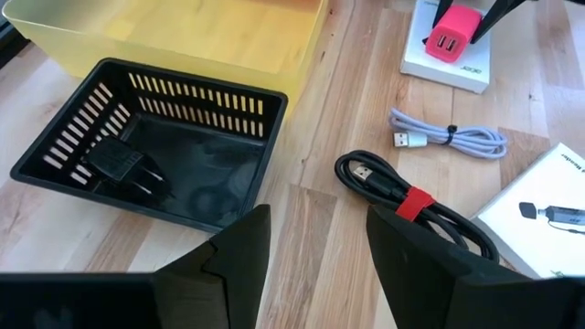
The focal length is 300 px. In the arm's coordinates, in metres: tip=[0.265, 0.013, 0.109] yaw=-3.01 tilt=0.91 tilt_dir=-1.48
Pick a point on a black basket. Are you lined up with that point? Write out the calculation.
Black basket: at (55, 151)
Where the gripper would land if lowered vertically: (300, 283)
Offset right in the picture ≈ -0.174 m
Offset up in the picture ≈ 0.077 m
Picture right, in the arm's axes = (cos(yaw), sin(yaw)) = (cos(-3.01), sin(-3.01)) = (-0.991, -0.131)
Picture up, in the arm's axes = (-sin(yaw), cos(yaw)) = (0.131, -0.991)
Move = offset right · picture right + offset up · picture up = -0.174 · (-0.991, -0.131) + 0.077 · (0.131, -0.991) = (0.183, -0.054) m
Target = tip + move = (0.265, 0.013) + (0.183, -0.054) = (0.448, -0.041) m
Length of the move = √(0.183² + (-0.054)²) = 0.191 m
Lined up (within 0.02 m)? 0.191 ≥ 0.02, so no
